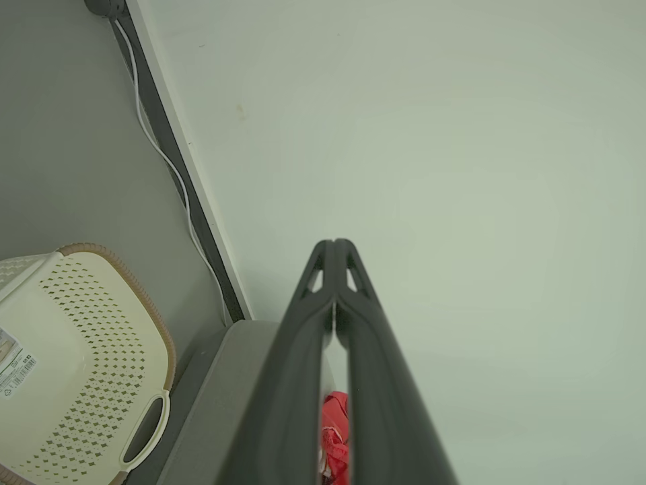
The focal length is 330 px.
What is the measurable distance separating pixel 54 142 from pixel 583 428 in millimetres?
1308

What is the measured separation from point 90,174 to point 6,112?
0.137m

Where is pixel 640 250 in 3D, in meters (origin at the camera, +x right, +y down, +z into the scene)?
(0.633, 0.016, 0.629)

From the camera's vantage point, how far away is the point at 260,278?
864 millimetres

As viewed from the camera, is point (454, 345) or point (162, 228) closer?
point (162, 228)

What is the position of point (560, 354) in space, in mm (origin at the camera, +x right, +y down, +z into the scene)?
(607, 287, 827)

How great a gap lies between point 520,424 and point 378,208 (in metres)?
0.863

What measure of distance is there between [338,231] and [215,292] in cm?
38.2

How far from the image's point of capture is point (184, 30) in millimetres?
514

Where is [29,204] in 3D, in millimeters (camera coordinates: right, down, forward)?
(-394, -51, 423)

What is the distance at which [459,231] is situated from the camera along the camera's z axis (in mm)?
678

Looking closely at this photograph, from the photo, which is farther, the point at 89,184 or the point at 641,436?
the point at 641,436

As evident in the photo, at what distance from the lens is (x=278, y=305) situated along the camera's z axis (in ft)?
2.999

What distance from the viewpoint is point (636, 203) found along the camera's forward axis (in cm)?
57.3

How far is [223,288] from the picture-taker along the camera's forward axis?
0.885 metres

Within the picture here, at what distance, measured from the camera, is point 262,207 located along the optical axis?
0.720 meters

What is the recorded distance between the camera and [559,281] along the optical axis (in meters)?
0.706

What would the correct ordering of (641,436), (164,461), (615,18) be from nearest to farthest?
(615,18), (164,461), (641,436)

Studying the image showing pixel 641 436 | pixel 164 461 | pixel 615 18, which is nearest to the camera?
pixel 615 18

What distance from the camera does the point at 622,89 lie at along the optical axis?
0.468m

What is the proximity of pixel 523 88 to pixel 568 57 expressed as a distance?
0.224ft

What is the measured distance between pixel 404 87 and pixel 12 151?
563 mm

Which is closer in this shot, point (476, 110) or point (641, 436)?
point (476, 110)
